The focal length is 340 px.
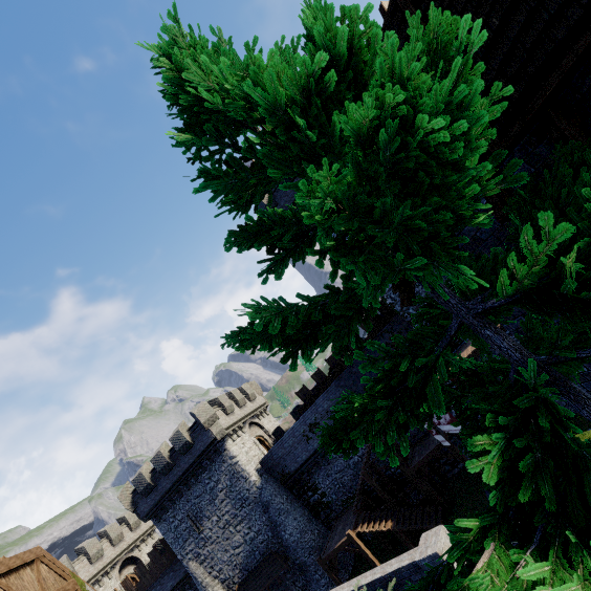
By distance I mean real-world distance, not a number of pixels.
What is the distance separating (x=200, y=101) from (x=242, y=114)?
80 cm

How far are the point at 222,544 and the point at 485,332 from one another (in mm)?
32725

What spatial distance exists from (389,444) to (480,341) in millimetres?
1345

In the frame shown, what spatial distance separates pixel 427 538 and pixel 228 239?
1233 cm

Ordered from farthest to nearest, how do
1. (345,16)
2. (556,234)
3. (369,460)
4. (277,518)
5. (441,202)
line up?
(277,518)
(369,460)
(345,16)
(556,234)
(441,202)

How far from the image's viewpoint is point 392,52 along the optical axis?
59.1 inches

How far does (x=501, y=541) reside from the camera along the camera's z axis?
2.21 m

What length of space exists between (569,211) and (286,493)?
30271 mm

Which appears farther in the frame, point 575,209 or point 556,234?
point 575,209

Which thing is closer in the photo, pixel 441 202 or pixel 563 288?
pixel 441 202

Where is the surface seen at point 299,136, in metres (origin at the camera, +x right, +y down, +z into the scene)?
(0.03, -1.01, 2.11)

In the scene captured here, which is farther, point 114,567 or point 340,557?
point 114,567

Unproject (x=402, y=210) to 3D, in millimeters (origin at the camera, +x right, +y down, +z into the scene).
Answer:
(520, -414, 1585)

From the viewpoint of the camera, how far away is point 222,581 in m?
27.5

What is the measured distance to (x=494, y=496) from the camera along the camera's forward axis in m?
2.24

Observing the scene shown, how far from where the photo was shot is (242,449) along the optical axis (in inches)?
1143

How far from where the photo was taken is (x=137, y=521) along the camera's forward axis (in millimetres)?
38903

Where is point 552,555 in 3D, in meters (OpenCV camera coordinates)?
(1.37, 1.38, 1.76)

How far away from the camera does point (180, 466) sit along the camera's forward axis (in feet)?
94.2

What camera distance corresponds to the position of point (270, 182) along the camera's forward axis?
3.28 metres

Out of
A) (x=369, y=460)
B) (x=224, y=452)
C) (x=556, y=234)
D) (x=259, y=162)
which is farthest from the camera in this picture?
(x=224, y=452)

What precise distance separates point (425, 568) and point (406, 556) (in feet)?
3.50

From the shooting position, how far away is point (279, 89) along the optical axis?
203 centimetres
